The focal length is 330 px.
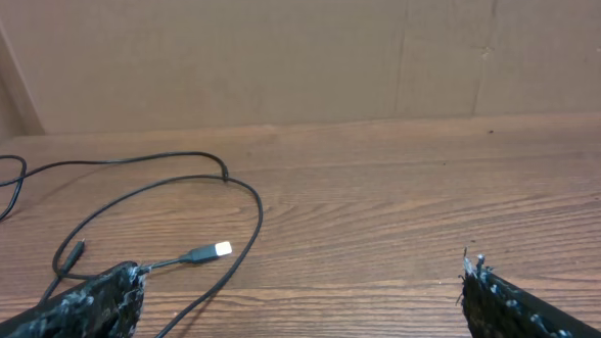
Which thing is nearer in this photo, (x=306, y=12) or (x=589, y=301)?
(x=589, y=301)

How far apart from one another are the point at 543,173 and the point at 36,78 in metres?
0.83

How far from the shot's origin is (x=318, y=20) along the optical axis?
0.54 meters

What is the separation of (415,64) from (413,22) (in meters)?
0.07

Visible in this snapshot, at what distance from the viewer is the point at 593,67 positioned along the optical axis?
0.57 meters

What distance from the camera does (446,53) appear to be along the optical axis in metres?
0.56

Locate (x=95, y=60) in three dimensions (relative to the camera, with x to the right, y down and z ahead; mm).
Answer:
(-354, -188, 575)

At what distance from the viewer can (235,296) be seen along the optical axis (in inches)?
11.67

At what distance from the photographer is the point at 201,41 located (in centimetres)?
55.6

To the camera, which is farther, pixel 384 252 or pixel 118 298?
pixel 384 252

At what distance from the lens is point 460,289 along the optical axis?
28.8 centimetres

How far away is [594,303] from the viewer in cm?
26.7

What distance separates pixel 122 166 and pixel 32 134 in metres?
0.29

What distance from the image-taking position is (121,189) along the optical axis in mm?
460

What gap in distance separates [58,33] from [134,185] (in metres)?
0.31

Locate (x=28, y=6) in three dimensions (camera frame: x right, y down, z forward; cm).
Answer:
(-43.7, -26.1, 53.5)

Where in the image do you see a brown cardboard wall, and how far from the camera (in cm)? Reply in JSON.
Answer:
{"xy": [285, 53], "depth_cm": 56.5}
